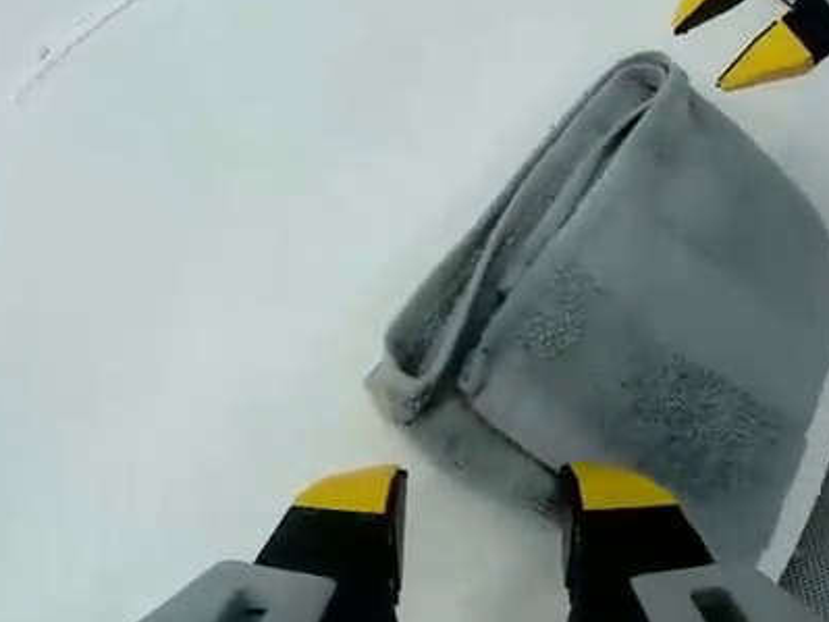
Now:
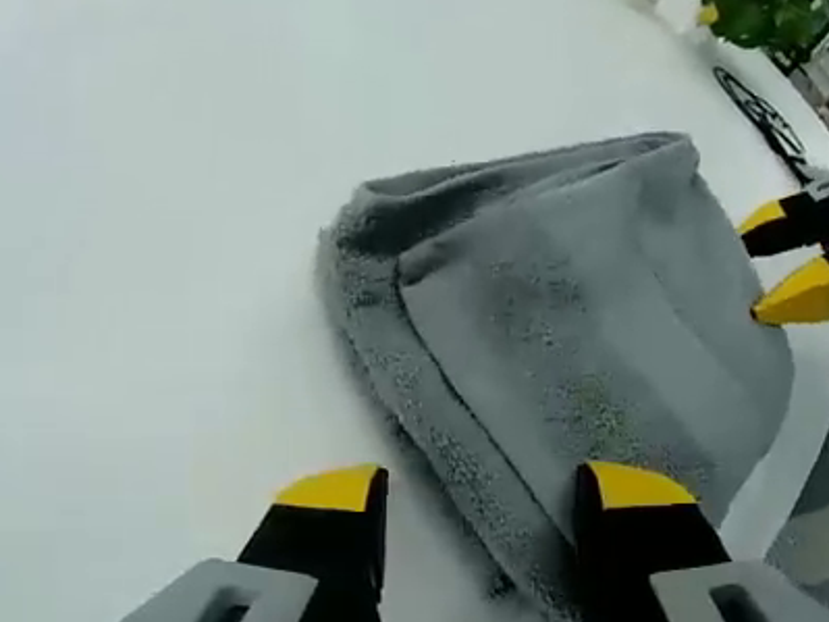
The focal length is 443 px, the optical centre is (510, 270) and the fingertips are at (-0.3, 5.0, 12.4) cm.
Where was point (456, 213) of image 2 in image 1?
[486, 302]
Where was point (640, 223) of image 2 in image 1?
[659, 190]
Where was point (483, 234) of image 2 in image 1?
[522, 312]
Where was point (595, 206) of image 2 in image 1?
[619, 208]
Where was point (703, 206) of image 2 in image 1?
[712, 132]
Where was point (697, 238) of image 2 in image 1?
[715, 170]
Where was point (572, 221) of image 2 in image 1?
[600, 240]
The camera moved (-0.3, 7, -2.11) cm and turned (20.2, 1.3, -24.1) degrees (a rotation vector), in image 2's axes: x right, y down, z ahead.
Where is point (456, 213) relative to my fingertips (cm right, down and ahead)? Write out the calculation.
In image 1: (486, 302)
Lens distortion: small
Corrected for the turn = (486, 302) rotated by (-20.2, -1.3, 24.1) degrees = (427, 449)
Parallax in y = 449 - 213 = 236 px
Pixels from centre = 449 - 270 = 179 px
Depth = (focal length * move down - pixels from centre * move ahead) / parallax = (443 * 7 - 179 * (-2.11)) / 236 = (3101 - (-377.69)) / 236 = 3478.69 / 236 = 14.7 cm
Right of the camera = (x - centre x) * depth / focal length = (456 - 510) * 14.7 / 443 = -1.8 cm
Down from the camera = (y - centre y) * depth / focal length = (213 - 270) * 14.7 / 443 = -1.9 cm
Offset = (right, down, depth) - fingertips = (-1.8, -1.9, 14.7) - (-0.3, 5.0, 12.4) = (-1.5, -6.9, 2.3) cm
Between the fingers? no
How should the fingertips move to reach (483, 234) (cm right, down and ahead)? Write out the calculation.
In image 1: (522, 312)
Lens distortion: small
Corrected for the turn = (522, 312) rotated by (-20.2, -1.3, 24.1) degrees = (458, 477)
Parallax in y = 477 - 234 = 243 px
Pixels from centre = 477 - 270 = 207 px
Depth = (focal length * move down - pixels from centre * move ahead) / parallax = (443 * 7 - 207 * (-2.11)) / 243 = (3101 - (-436.77)) / 243 = 3537.77 / 243 = 14.6 cm
Right of the camera = (x - centre x) * depth / focal length = (483 - 510) * 14.6 / 443 = -0.9 cm
Down from the camera = (y - centre y) * depth / focal length = (234 - 270) * 14.6 / 443 = -1.2 cm
Offset = (right, down, depth) - fingertips = (-0.9, -1.2, 14.6) - (-0.3, 5.0, 12.4) = (-0.6, -6.2, 2.2) cm
Between the fingers? no
